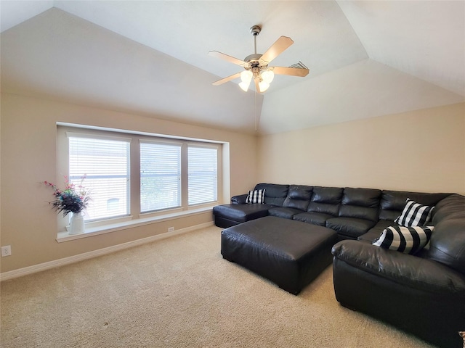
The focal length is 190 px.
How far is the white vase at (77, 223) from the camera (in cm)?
281.8
